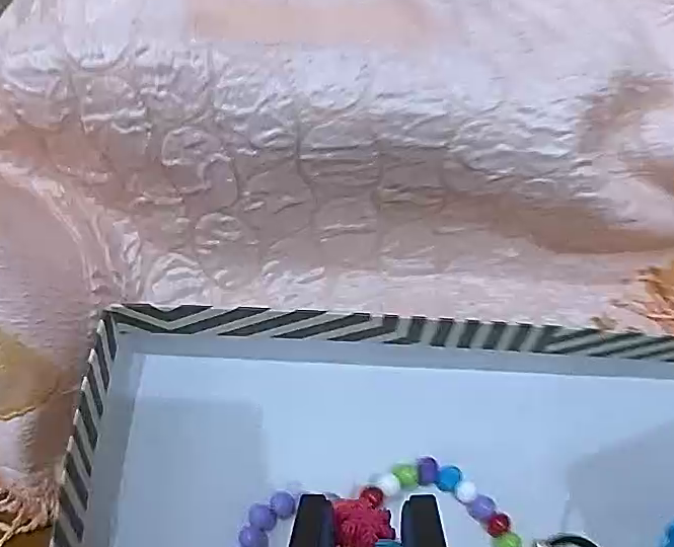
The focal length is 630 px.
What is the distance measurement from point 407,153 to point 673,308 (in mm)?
179

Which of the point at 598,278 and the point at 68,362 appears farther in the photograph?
the point at 598,278

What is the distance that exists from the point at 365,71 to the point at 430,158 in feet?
0.14

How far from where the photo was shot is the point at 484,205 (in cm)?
26.5

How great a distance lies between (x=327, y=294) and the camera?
29.3 centimetres

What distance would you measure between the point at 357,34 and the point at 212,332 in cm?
13.1

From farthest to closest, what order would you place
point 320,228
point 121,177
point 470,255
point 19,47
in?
point 470,255 > point 320,228 > point 121,177 > point 19,47

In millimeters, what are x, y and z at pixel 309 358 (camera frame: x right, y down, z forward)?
(-12, 36, 262)

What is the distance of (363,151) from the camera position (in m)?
0.23

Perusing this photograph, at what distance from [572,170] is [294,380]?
0.15 metres

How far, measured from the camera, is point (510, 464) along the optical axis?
0.24 m

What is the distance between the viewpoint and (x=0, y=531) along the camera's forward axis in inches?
8.53

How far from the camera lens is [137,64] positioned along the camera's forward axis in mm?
212

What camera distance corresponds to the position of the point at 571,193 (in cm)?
25.4

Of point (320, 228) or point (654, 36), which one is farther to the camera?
point (654, 36)

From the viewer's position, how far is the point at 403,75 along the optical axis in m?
0.23

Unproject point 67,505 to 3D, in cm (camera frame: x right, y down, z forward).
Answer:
(-9.4, 7.7, 19.0)

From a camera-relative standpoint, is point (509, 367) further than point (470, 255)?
No

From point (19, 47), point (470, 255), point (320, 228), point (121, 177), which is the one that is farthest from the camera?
point (470, 255)

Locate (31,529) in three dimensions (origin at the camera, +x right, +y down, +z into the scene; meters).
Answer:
(-0.127, 0.100, 0.217)

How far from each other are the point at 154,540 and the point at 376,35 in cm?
21.2

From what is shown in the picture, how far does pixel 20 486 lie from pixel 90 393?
0.05 m

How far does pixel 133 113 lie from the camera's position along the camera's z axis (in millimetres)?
222
